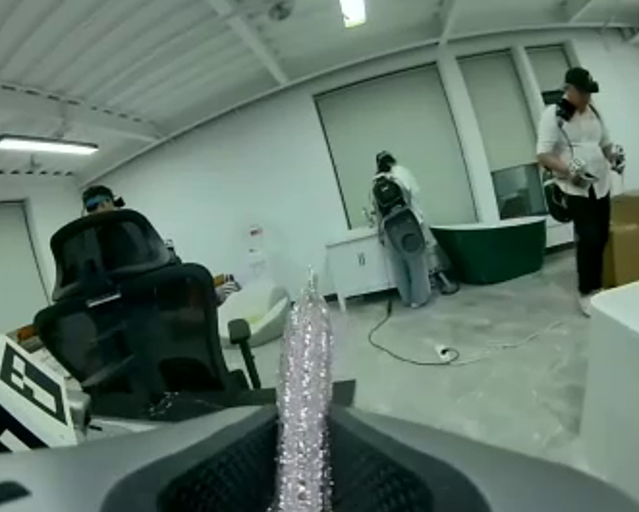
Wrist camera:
**Question:** Tell me the distance between the camera and the surface at (502, 230). (in m)
**Answer:** 2.54 metres

**Question:** What's the depth to the surface at (497, 223)? (in m)
**Answer:** 2.83 metres

**Question:** For this image, determine the depth of the surface at (273, 315). (in m)
**Answer:** 2.80 metres

**Question:** Please give distance of the surface at (435, 95) from the surface at (288, 453). (in m)
**Answer:** 3.94 metres

